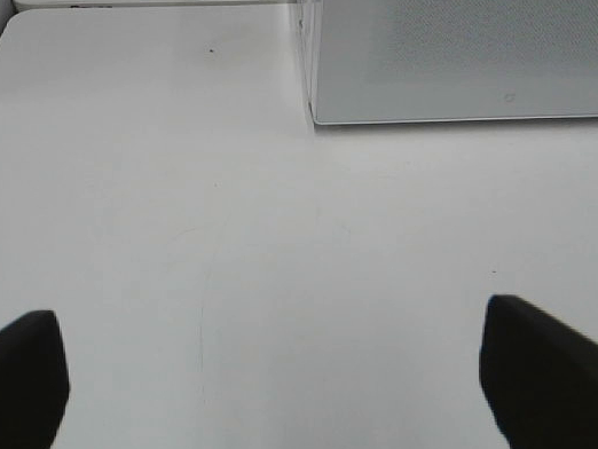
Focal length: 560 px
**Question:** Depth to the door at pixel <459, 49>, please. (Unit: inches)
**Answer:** Close to 19.0 inches.

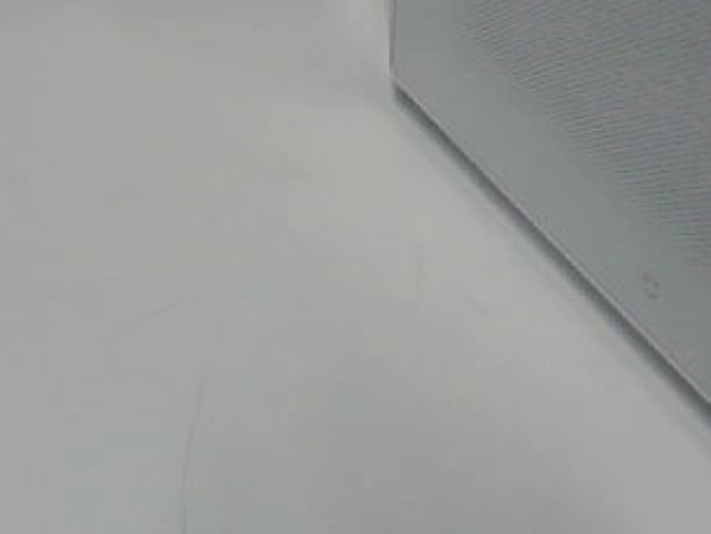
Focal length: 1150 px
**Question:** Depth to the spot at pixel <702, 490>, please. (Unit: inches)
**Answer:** Close to 16.1 inches.

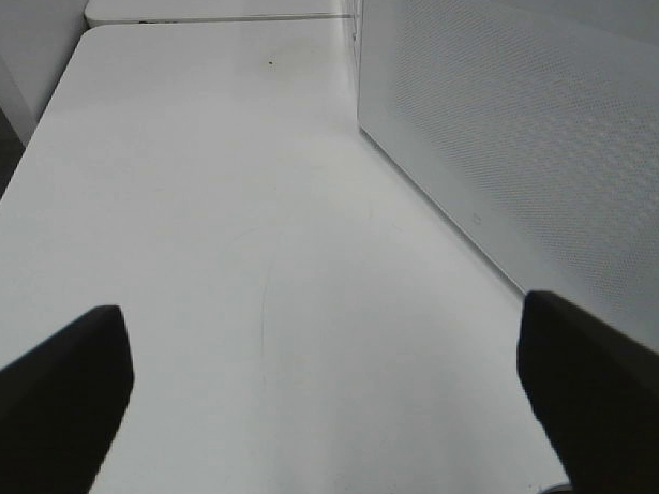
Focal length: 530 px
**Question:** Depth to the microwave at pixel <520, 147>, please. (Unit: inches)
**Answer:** Close to 13.5 inches.

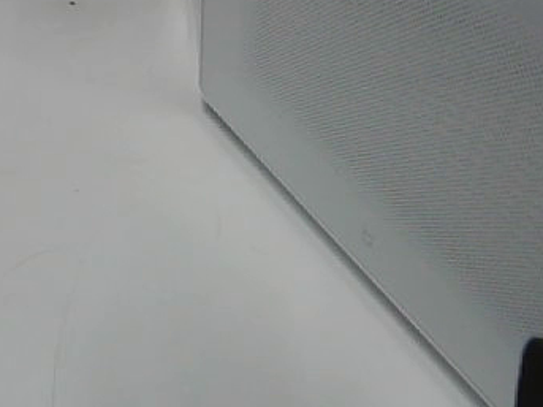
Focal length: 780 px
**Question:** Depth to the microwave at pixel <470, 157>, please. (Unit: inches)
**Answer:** Close to 13.6 inches.

